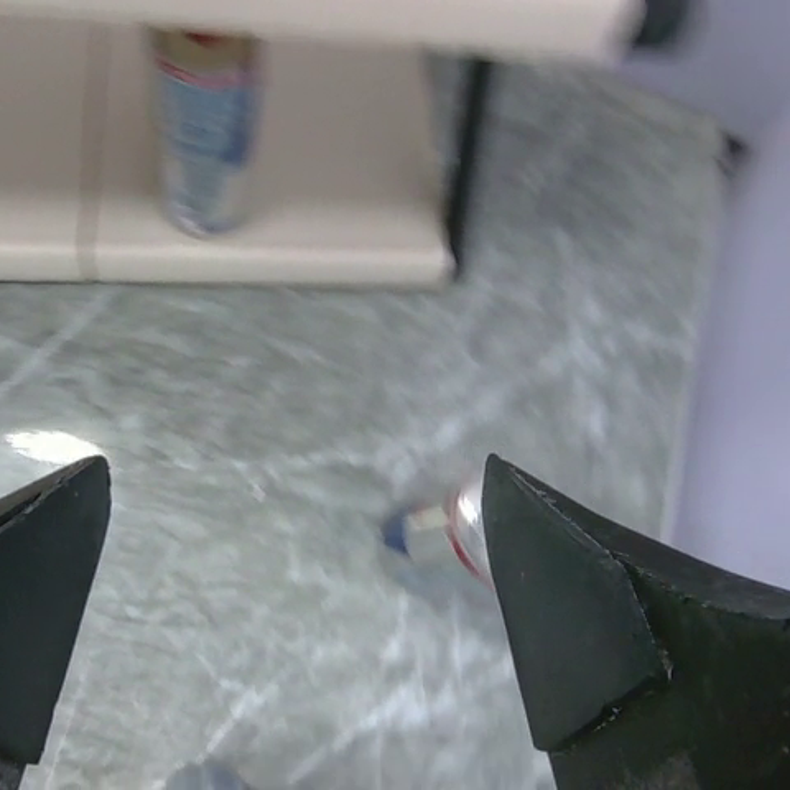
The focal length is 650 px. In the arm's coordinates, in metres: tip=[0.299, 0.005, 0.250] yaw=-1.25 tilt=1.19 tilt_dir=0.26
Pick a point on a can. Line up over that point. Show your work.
Can: at (206, 69)
Where the gripper would land: (249, 548)
Offset right in the image ~ -0.032 m
Offset up in the image ~ 0.191 m
Image right, in the arm's axes = (cos(yaw), sin(yaw)) = (cos(-1.25), sin(-1.25)) = (0.315, -0.949)
Image up, in the arm's axes = (-sin(yaw), cos(yaw)) = (0.949, 0.315)
Move = offset right * image right + offset up * image up = -0.032 * (0.315, -0.949) + 0.191 * (0.949, 0.315) = (0.171, 0.091) m
Goal = tip + move = (0.299, 0.005) + (0.171, 0.091) = (0.470, 0.096) m
Distance to move = sqrt(0.171**2 + 0.091**2) = 0.194 m
Lined up already (within 0.02 m)? 0.194 >= 0.02, so no
